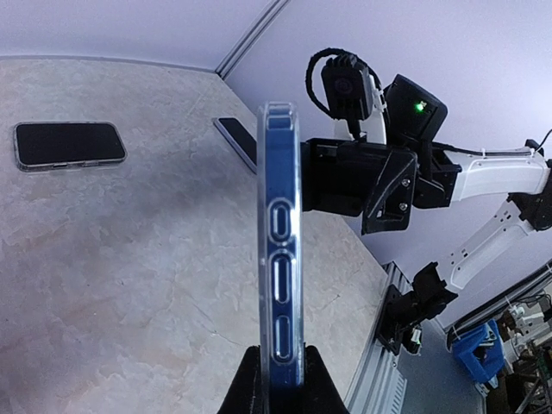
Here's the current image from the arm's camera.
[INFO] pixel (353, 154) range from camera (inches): 9.9
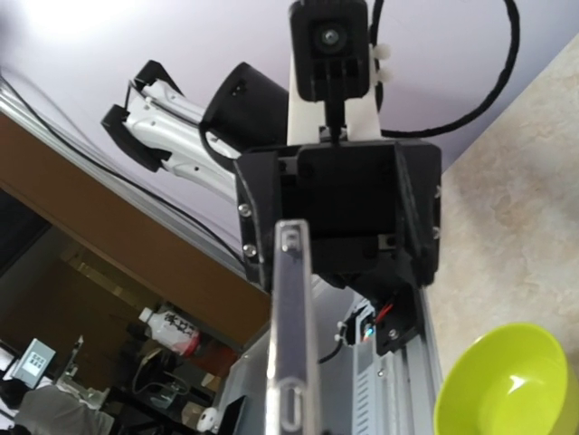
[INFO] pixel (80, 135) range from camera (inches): 30.6
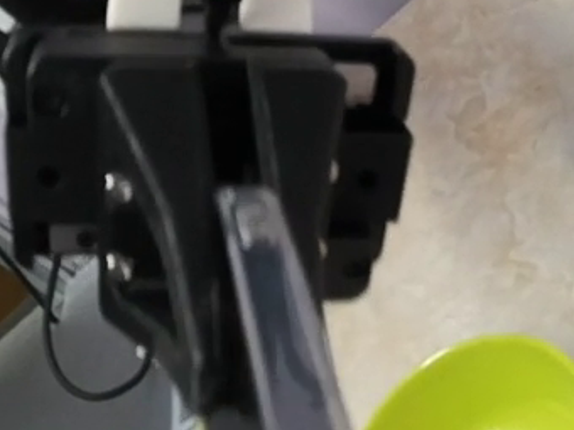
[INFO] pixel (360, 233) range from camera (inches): 8.9
